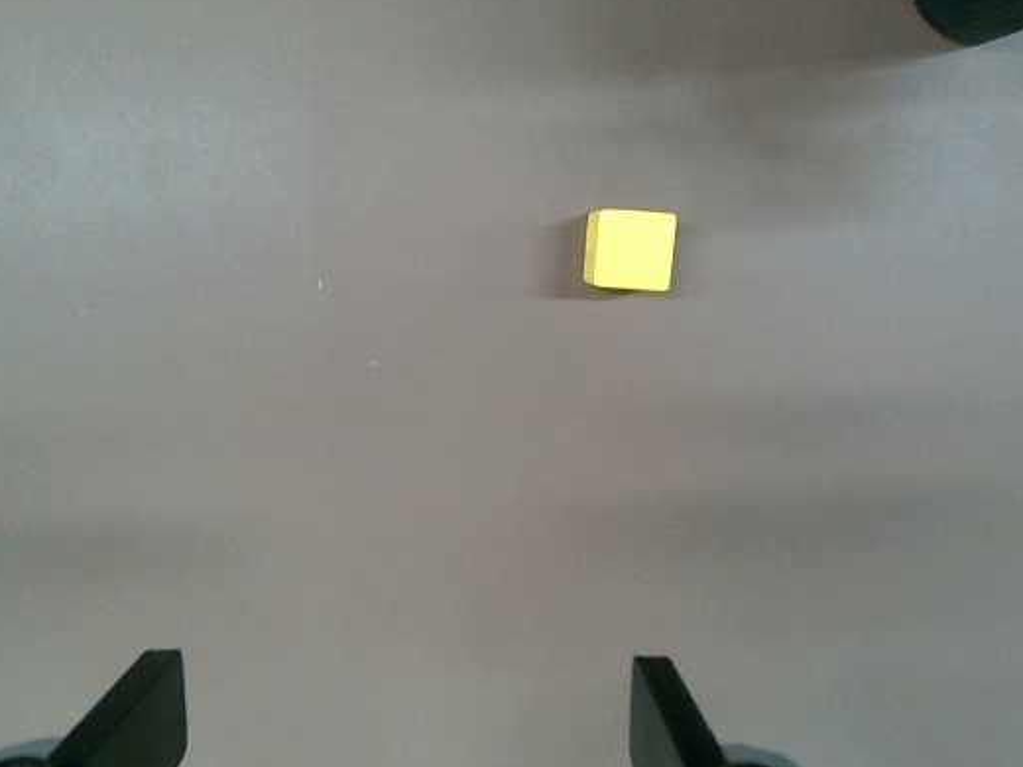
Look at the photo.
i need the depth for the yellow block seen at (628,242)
19.1 in
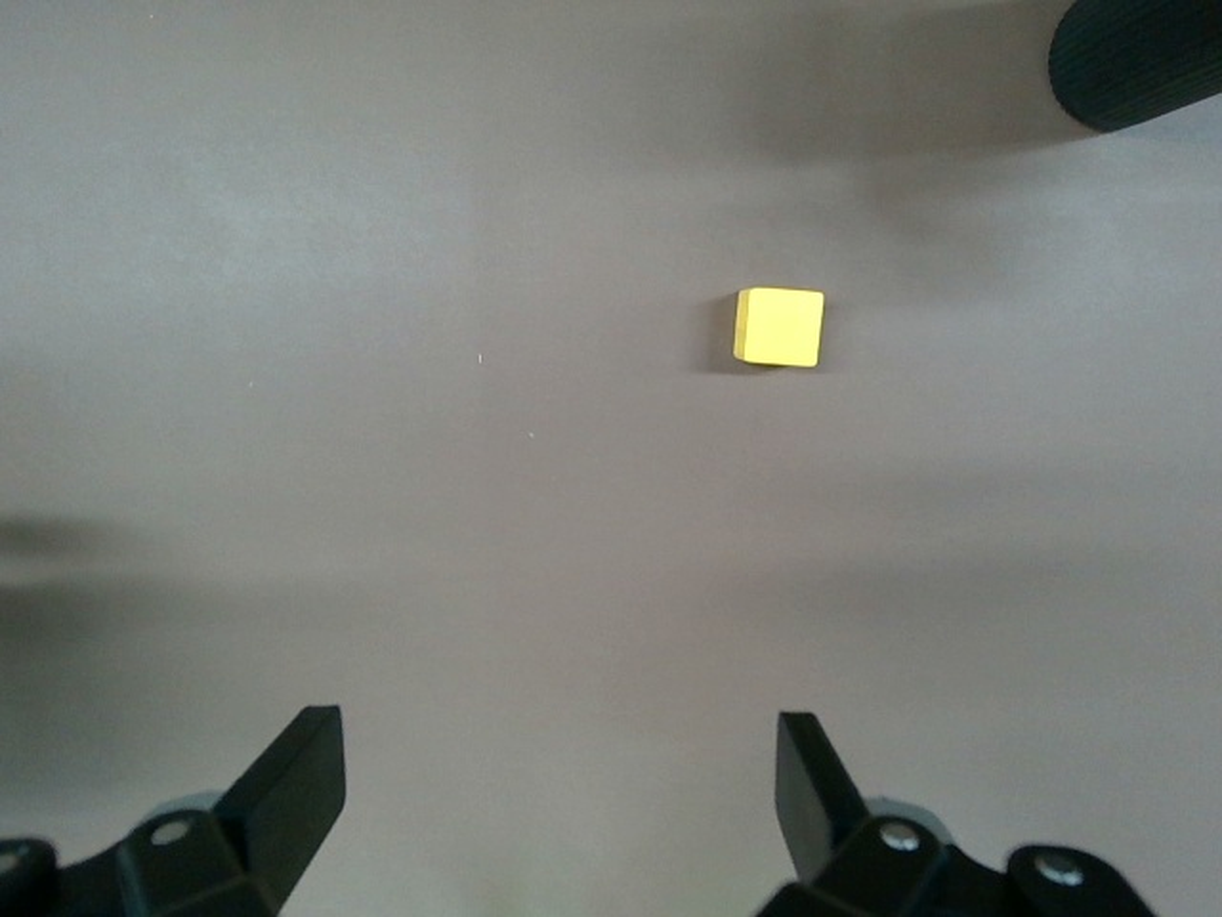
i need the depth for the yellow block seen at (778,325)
19.4 in
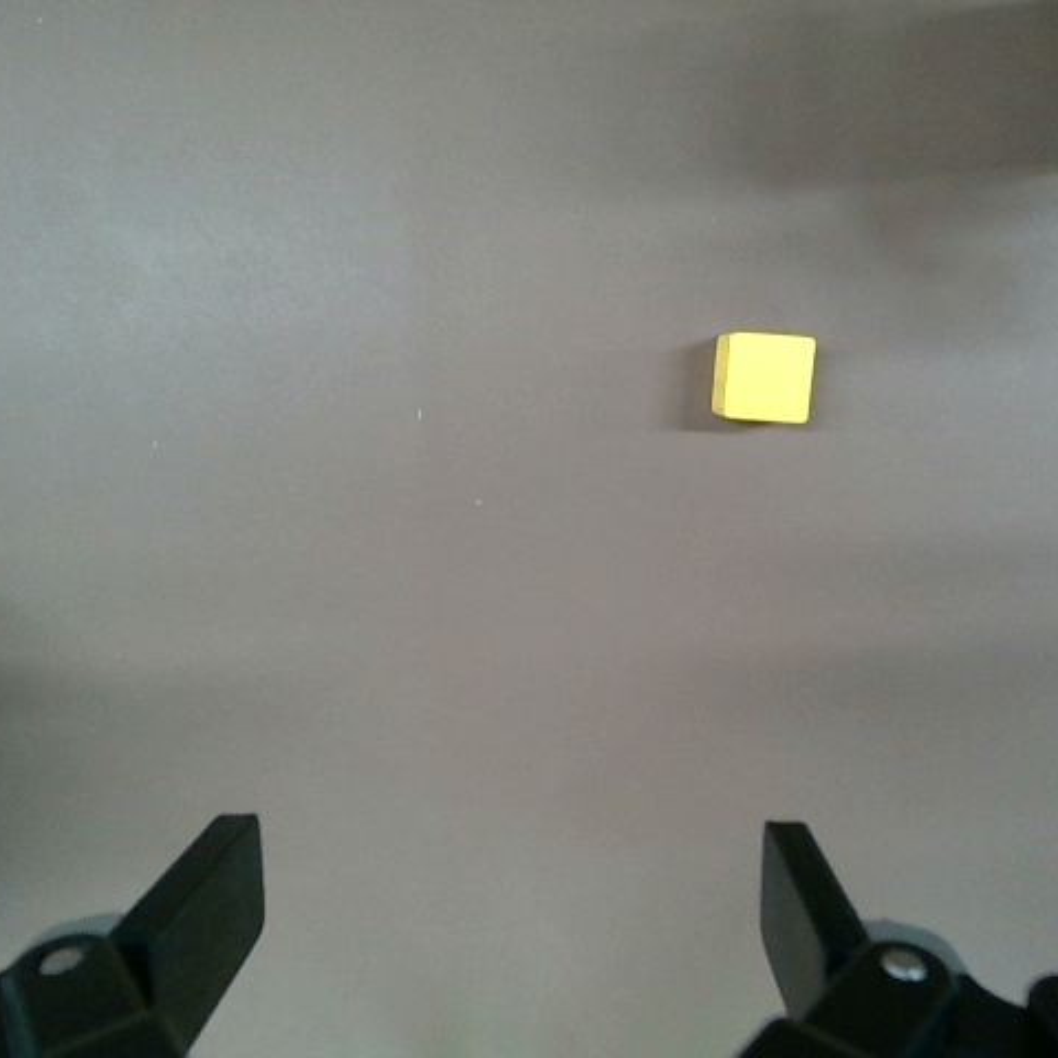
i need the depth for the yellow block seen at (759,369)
19.4 in
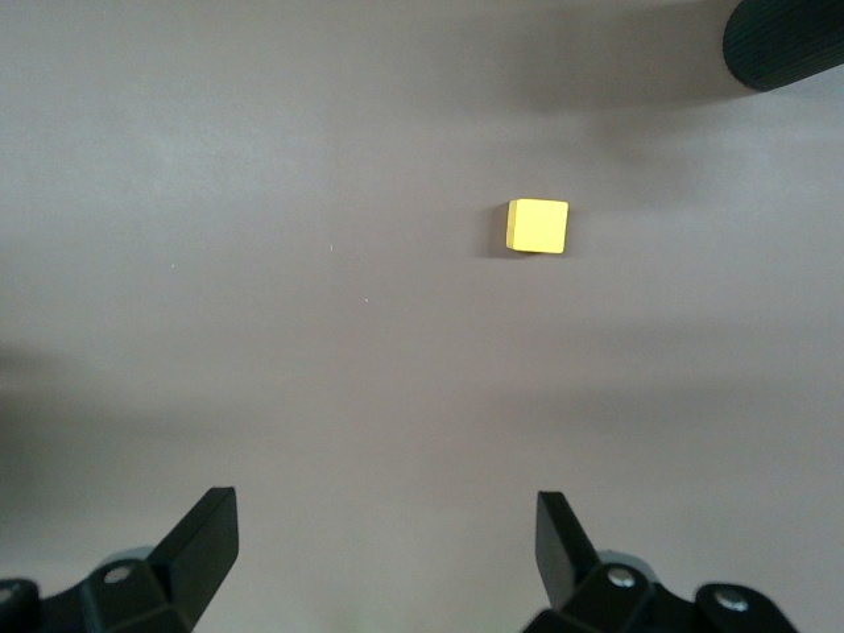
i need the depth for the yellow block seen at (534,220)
19.4 in
